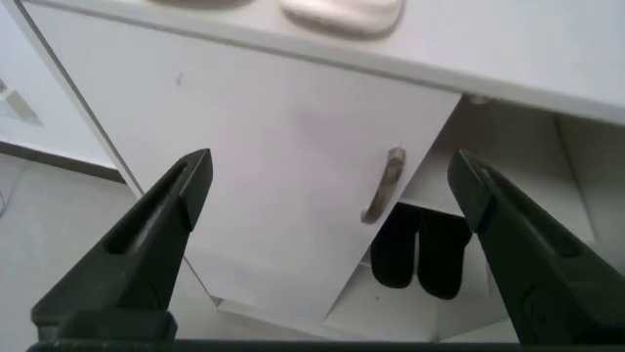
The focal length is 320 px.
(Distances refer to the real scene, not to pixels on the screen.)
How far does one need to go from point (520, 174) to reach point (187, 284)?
0.829 meters

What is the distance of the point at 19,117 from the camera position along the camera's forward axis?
0.718 m

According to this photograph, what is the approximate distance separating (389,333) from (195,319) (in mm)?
494

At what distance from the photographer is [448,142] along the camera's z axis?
452mm

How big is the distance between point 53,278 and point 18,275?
98 millimetres

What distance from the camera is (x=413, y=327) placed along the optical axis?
713 mm

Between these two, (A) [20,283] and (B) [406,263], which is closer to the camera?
(B) [406,263]

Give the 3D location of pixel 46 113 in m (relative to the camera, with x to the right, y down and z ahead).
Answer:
(-0.569, -0.132, 0.690)

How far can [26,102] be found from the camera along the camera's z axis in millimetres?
672

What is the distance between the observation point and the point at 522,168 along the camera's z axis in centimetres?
43.7

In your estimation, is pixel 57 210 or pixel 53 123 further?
pixel 57 210

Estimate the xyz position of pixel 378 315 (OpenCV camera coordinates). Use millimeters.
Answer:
(159, 322, 730)

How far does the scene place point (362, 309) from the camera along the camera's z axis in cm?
73.5

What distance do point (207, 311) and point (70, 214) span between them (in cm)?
54.2

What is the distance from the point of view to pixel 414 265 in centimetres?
57.4

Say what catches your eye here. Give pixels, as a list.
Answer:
- door handle (383, 186)

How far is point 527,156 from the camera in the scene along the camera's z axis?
44.7cm
